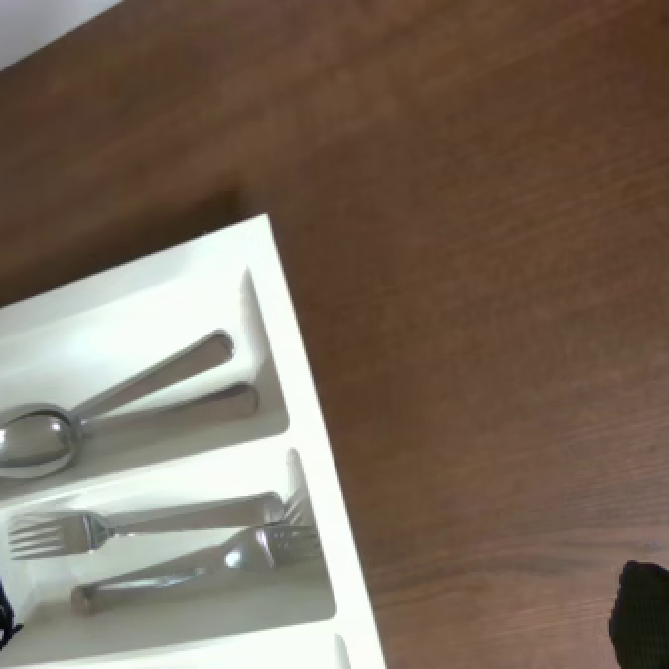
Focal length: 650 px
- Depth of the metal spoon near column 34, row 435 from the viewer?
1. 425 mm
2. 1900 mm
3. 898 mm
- 1.
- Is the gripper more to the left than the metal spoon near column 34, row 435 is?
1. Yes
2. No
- 2.
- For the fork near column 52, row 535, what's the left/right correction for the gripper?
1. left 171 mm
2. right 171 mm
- 1.
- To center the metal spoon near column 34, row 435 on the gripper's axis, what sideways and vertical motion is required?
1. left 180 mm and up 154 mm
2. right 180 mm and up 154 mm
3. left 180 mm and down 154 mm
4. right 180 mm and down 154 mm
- 3.
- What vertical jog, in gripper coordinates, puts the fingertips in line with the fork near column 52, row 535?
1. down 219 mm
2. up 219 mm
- 1.
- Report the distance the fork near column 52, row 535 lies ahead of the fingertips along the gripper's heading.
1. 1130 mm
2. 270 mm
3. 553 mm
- 2.
